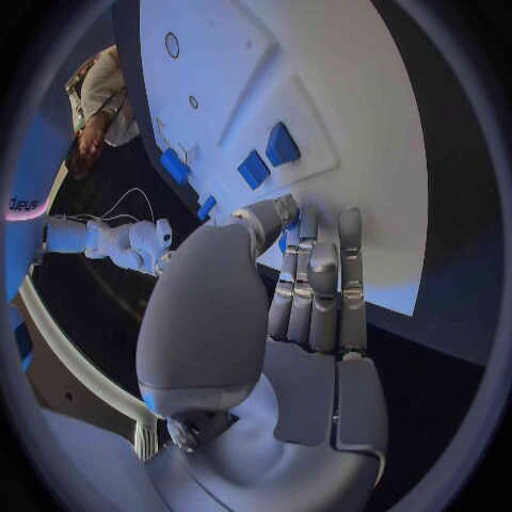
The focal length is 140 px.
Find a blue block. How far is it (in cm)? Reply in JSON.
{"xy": [253, 170], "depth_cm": 10.5}
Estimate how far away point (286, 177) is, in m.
0.106
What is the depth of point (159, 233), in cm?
31.3
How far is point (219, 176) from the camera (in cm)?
18.5
